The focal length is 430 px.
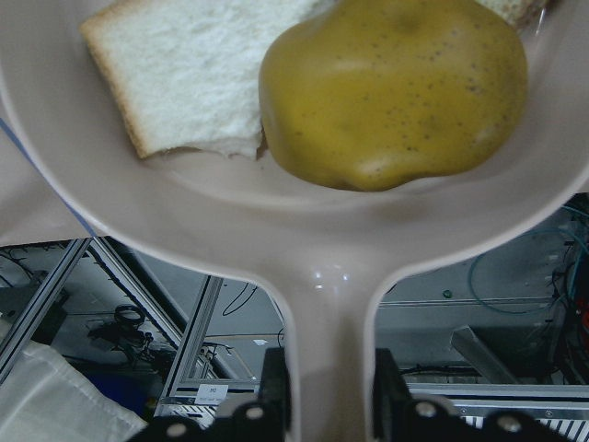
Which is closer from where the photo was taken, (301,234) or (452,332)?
(301,234)

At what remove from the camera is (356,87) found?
0.147 metres

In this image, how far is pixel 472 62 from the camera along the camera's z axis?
14.2 cm

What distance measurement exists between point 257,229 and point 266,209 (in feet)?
0.061

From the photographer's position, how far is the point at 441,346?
6.968ft

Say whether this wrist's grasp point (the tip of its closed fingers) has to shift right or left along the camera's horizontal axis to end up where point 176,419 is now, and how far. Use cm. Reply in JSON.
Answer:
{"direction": "left", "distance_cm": 4.1}

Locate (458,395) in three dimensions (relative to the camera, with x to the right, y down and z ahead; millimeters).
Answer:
(325, 350, 857)

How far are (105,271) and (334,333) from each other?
1.860 m

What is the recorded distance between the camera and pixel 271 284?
15.2 cm

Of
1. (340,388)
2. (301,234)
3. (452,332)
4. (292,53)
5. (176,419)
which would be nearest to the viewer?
(176,419)

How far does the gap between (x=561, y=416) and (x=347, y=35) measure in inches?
36.26

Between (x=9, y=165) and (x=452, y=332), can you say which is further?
(x=452, y=332)

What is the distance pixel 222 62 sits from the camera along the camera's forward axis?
18.8 centimetres

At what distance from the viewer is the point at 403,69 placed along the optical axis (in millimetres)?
143

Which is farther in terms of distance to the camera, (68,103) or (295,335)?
(68,103)

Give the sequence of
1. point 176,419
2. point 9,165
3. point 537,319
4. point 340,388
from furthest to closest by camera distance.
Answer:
point 537,319, point 9,165, point 340,388, point 176,419

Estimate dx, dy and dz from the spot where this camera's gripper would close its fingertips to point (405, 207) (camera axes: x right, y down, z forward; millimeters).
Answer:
(35, -63, 24)

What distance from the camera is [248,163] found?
20.3 centimetres

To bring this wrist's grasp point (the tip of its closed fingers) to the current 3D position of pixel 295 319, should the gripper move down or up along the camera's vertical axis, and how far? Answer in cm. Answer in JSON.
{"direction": "up", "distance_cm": 2.4}

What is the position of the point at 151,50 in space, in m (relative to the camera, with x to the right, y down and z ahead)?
(-0.063, -0.074, 0.186)

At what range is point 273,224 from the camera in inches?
7.44

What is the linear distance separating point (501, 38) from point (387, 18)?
0.126 ft

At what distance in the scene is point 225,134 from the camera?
0.644ft

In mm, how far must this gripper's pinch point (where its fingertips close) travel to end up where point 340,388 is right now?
22

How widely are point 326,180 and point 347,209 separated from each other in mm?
29

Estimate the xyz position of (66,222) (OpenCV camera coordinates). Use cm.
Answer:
(-32.8, 0.2, 61.0)
